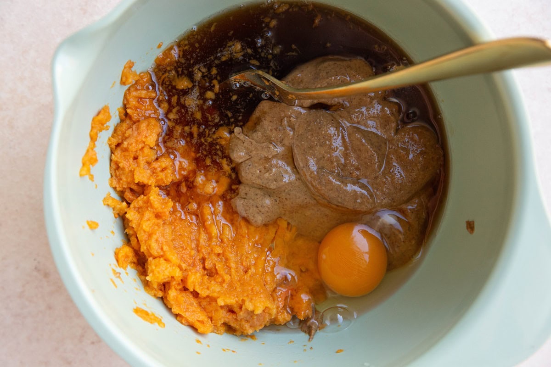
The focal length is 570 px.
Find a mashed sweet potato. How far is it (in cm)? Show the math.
Pixel: (200, 232)
Endpoints: (115, 127), (280, 323)
Size in the image = sqrt((280 - 115)^2 + (323 - 127)^2) = 256 px
True size ≈ 13.2 cm
Distance from the camera = focal length * true size / size in the image = 570 * 13.2 / 256 = 29.4 cm
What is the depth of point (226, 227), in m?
0.310
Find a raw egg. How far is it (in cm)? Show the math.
Pixel: (352, 259)
Endpoints: (349, 223), (354, 296)
Size in the image = sqrt((354 - 349)^2 + (296 - 223)^2) = 73 px
True size ≈ 3.9 cm
Distance from the camera = focal length * true size / size in the image = 570 * 3.9 / 73 = 30.5 cm
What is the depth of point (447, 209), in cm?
30.2
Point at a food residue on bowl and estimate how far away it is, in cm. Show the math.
Pixel: (91, 147)
Endpoints: (84, 175), (105, 105)
Size in the image = sqrt((105 - 84)^2 + (175 - 105)^2) = 73 px
True size ≈ 3.5 cm
Distance from the camera = focal length * true size / size in the image = 570 * 3.5 / 73 = 27.3 cm
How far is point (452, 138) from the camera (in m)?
0.299
